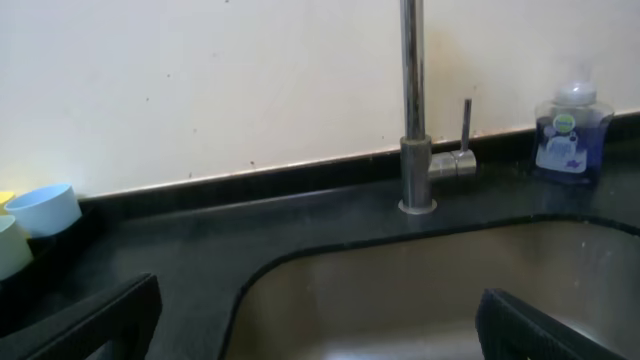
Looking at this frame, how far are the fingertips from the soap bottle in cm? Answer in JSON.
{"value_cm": 44.5}

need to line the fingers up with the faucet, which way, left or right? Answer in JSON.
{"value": "right"}

